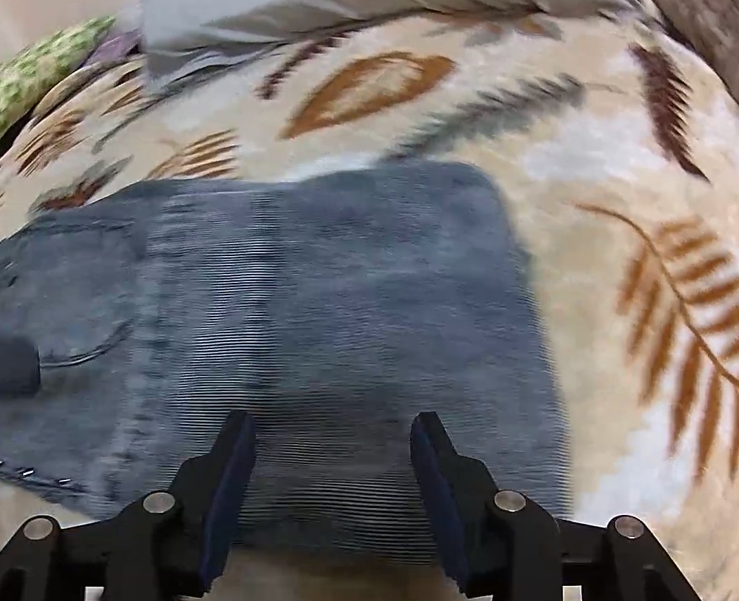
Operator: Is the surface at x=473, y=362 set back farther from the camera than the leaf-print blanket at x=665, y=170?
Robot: no
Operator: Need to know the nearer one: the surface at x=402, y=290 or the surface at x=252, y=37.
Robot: the surface at x=402, y=290
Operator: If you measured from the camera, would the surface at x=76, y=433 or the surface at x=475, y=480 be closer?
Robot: the surface at x=475, y=480
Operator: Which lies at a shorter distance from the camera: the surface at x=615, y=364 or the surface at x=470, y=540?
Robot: the surface at x=470, y=540
